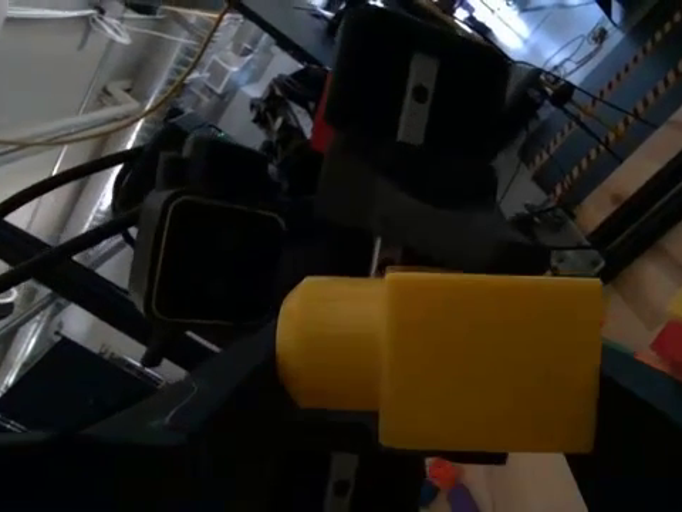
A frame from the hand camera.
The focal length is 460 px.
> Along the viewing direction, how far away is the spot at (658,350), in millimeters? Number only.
369
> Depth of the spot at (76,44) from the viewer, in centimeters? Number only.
378.1
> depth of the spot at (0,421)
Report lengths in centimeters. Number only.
239.2
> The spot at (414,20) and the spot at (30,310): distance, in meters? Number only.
4.740
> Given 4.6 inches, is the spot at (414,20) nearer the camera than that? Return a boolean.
False
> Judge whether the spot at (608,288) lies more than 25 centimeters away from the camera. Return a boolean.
True
